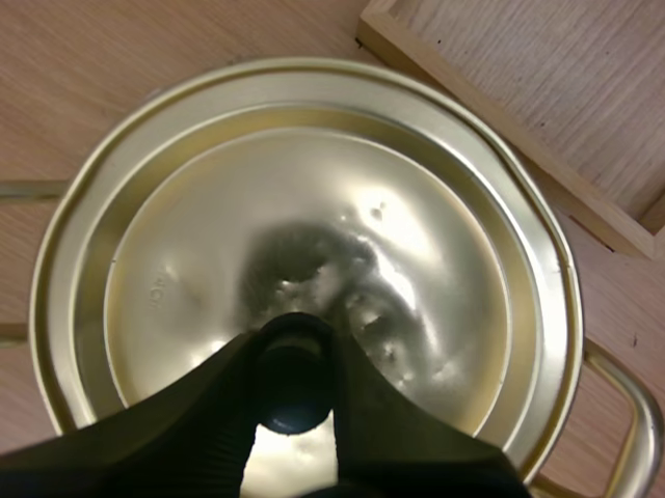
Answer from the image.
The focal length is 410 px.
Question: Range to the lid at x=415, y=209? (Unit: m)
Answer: 0.123 metres

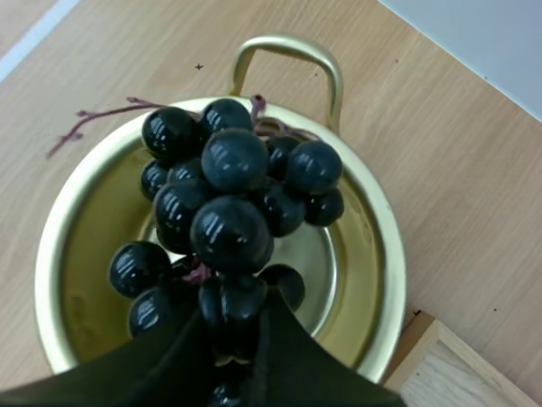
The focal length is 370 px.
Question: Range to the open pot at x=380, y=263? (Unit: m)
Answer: 0.162 metres

